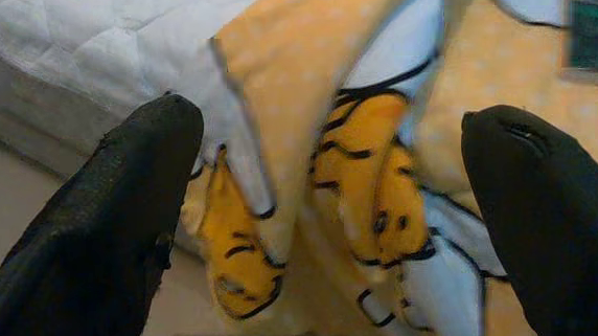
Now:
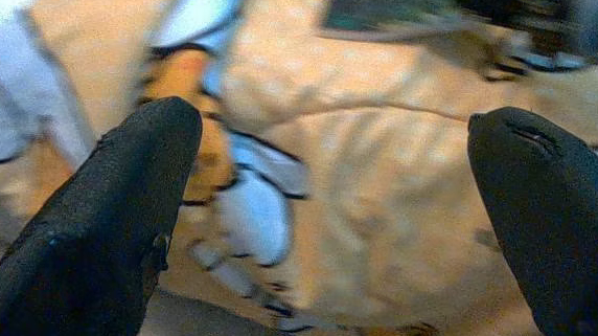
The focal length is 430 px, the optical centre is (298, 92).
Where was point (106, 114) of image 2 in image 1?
[286, 153]
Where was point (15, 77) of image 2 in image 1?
[201, 103]
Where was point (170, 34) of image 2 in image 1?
[363, 74]
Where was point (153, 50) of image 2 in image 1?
[343, 91]
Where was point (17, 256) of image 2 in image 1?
on the gripper
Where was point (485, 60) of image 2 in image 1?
out of view
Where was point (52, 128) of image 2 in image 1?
[228, 157]
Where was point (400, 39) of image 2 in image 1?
out of view
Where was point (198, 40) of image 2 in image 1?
[393, 83]
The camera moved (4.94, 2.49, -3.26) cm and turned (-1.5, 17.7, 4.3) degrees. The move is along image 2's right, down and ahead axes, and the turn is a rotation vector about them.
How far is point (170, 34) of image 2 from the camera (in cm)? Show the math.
Match in image 1: (363, 74)
Lens distortion: small
With the camera's turn undone = (363, 74) rotated by (1.5, -17.7, -4.3) degrees = (227, 63)
Disparity in x = 227 − 170 = 57 px
Pixels from centre = 227 − 298 = -71 px
Depth = (focal length × move right − pixels from centre × move ahead) / disparity = (430 × 4.94 − (-71) × (-3.26)) / 57 = (2124.2 − 231.46) / 57 = 1892.74 / 57 = 33.2 cm
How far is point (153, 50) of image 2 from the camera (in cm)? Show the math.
Match in image 1: (343, 91)
Lens distortion: small
With the camera's turn undone = (343, 91) rotated by (1.5, -17.7, -4.3) degrees = (208, 81)
Disparity in x = 208 − 153 = 55 px
Pixels from centre = 208 − 298 = -90 px
Depth = (focal length × move right − pixels from centre × move ahead) / disparity = (430 × 4.94 − (-90) × (-3.26)) / 55 = (2124.2 − 293.4) / 55 = 1830.8 / 55 = 33.3 cm
